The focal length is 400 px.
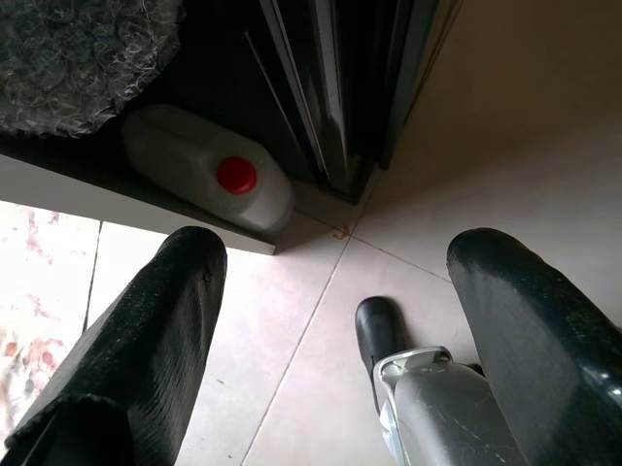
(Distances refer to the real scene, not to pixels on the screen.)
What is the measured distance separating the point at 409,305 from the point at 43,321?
25.67 inches

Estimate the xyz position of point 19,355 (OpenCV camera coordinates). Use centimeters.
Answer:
(-53.2, 21.8, 72.5)

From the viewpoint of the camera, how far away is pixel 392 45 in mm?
281

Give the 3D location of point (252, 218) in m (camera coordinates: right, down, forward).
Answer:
(-0.075, -0.021, 0.498)

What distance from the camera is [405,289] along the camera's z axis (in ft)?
2.094

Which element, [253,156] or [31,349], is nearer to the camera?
[253,156]

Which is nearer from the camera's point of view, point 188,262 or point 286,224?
point 188,262

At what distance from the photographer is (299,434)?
0.643 meters

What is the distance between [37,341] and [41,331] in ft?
0.062

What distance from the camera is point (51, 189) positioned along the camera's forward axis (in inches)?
7.03

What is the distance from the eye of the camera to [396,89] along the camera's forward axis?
0.347m

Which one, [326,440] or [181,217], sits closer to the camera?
[181,217]

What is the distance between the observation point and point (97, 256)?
72.1 centimetres

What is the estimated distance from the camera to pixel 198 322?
79 millimetres

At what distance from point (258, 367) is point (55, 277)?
41.0 centimetres

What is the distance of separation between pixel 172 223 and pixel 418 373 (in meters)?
0.221

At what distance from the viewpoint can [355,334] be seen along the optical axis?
0.644 meters
